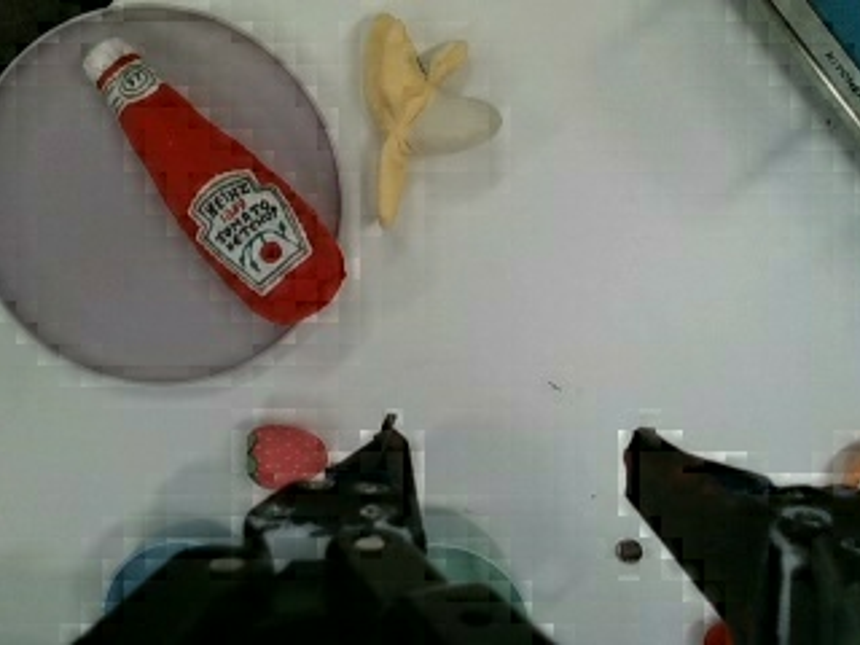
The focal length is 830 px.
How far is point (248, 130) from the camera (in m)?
0.570
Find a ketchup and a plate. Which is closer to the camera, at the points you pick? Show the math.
Ketchup: at (224, 224), depth: about 49.2 cm
Plate: at (49, 270), depth: about 55.8 cm
Depths: 49.2 < 55.8
Closer: ketchup
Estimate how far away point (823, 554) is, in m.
0.114
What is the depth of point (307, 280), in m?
0.496
